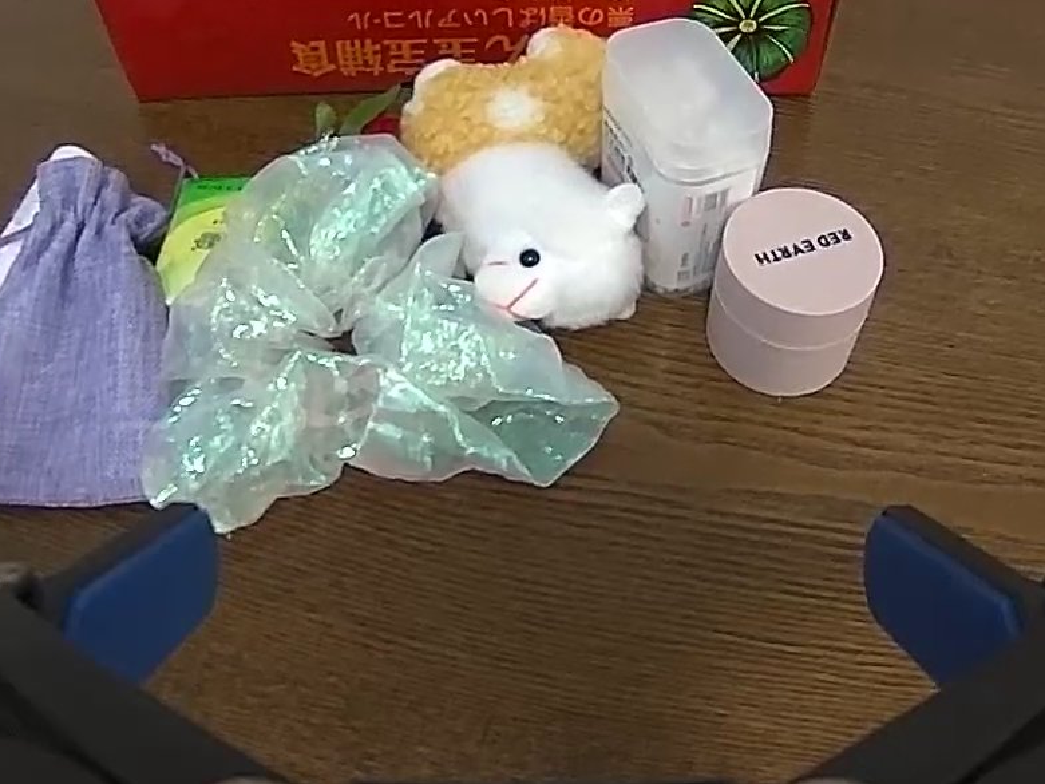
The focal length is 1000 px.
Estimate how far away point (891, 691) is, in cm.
28.0
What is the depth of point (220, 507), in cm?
29.8
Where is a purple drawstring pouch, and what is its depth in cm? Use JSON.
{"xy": [58, 396], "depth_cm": 32.9}
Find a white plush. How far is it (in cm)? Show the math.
Position in the image: (547, 238)
Edge pixels: (458, 235), (636, 238)
Apparent span = sqrt((636 - 458)^2 + (238 - 235)^2) = 178 px
Real span ≈ 6.1 cm
Depth = focal length * real span / apparent span = 1000 * 6.1 / 178 = 34.3 cm
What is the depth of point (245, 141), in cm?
43.4
